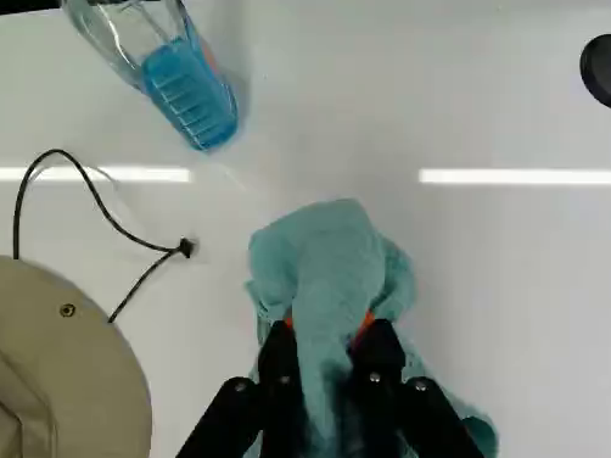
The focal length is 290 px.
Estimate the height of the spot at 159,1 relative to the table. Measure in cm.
12 centimetres
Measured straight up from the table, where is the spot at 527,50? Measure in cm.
0 centimetres
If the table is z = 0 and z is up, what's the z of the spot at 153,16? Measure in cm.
12 centimetres
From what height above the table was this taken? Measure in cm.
29 centimetres
